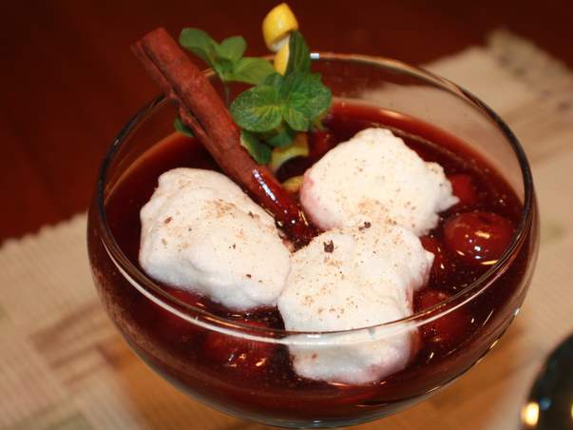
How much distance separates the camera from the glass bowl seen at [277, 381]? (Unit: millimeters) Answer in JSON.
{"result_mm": 277}
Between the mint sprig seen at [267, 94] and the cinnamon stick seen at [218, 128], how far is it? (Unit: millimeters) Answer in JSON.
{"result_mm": 18}
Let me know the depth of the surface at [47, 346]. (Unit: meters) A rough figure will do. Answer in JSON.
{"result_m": 0.39}
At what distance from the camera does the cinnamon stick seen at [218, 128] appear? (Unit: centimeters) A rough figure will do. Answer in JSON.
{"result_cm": 33}
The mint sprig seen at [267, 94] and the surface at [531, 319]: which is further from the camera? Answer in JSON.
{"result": "surface at [531, 319]"}
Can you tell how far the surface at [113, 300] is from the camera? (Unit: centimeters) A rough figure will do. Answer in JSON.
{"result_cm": 30}
